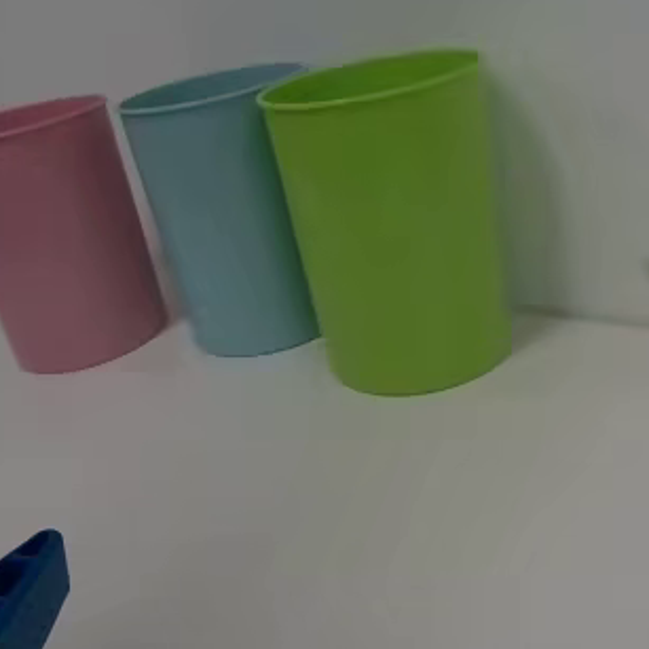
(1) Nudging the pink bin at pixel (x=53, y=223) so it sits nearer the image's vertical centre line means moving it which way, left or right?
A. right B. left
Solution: A. right
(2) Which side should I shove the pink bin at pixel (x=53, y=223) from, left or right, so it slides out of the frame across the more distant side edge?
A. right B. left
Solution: B. left
